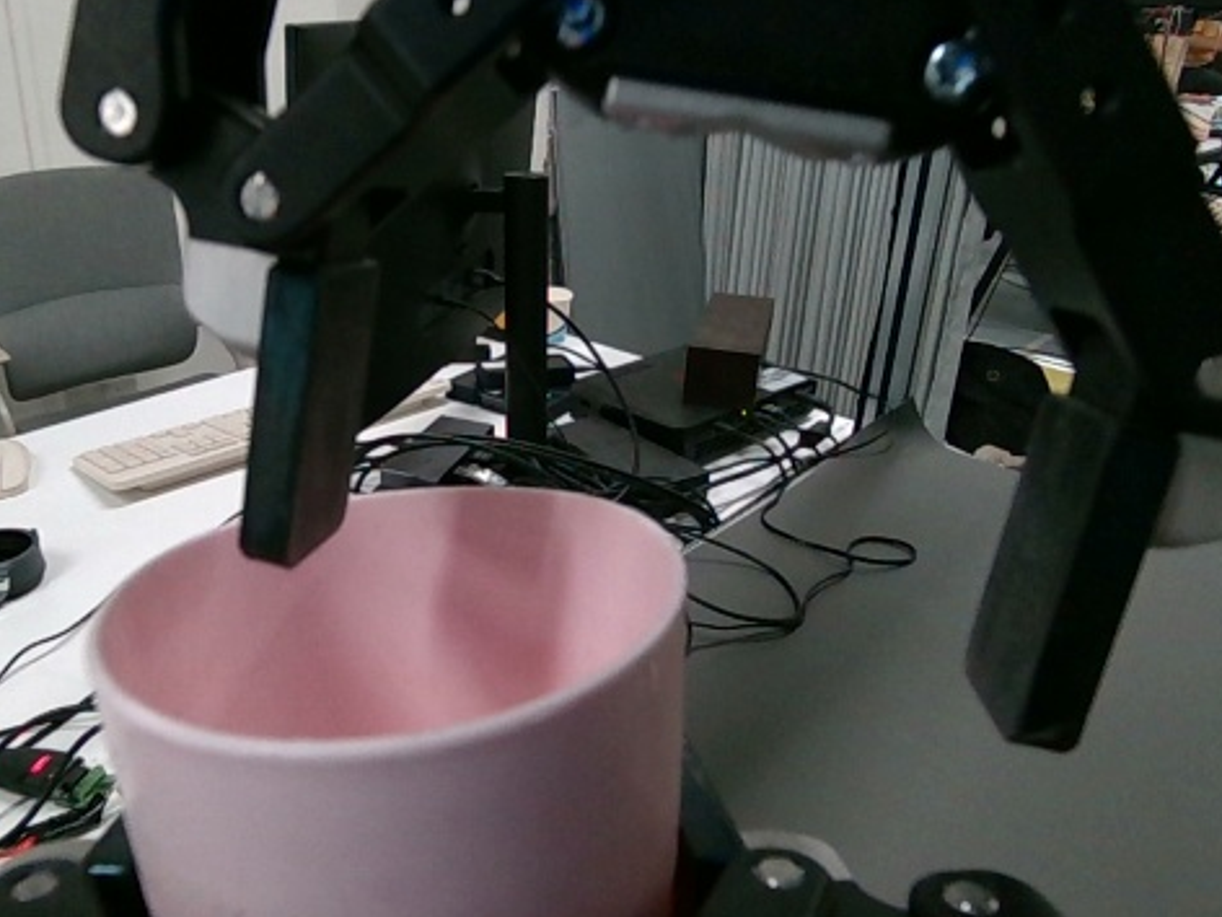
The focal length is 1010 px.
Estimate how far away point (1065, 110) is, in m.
0.099
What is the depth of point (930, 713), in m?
0.733
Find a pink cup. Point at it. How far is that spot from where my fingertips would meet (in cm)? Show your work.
Where the fingertips would meet: pixel (439, 815), depth ≈ 16.4 cm
Pink cup: pixel (394, 749), depth ≈ 8.5 cm
Ahead = object depth − fingertip depth = 8.5 − 16.4 = -7.9 cm
Right of the fingertips ≈ 0.1 cm
Down from the fingertips ≈ -3.5 cm
Straight-line distance = √(ahead² + right² + down²) = √((-7.9)² + 0.1² + (-3.5)²) = 8.6 cm
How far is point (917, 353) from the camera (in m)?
1.178
